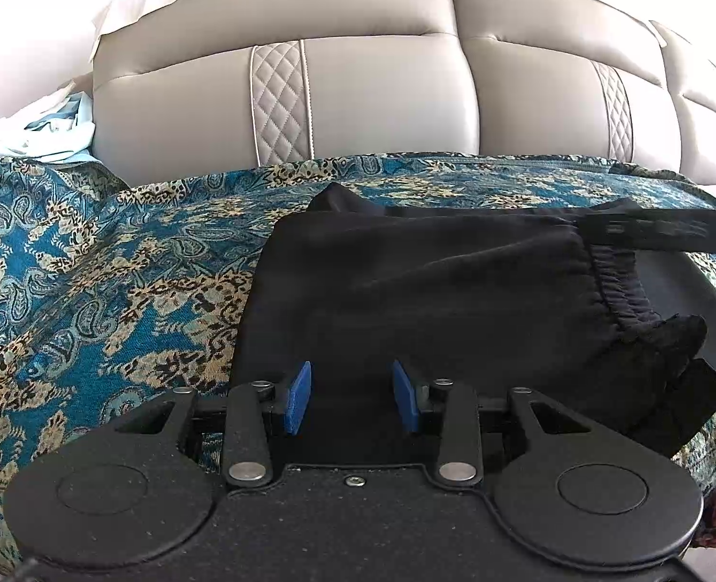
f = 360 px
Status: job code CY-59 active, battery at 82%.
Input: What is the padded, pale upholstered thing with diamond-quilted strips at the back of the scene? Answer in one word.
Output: Headboard
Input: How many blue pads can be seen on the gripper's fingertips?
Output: There are two blue pads, one on each finger.
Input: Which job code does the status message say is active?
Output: Job code CY-59
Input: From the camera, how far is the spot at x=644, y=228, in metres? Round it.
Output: 0.14
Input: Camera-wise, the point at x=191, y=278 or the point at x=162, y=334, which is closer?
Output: point at x=162, y=334
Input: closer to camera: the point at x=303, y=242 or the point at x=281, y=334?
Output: point at x=281, y=334
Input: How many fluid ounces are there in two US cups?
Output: Two US cups hold 16 US fluid ounces.
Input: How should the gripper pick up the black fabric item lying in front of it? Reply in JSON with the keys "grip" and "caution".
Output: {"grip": "pinch a raised fold of the cloth gently between the two fingertips", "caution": "avoid catching the patterned cover underneath"}
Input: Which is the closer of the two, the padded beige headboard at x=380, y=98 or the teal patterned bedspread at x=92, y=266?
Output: teal patterned bedspread
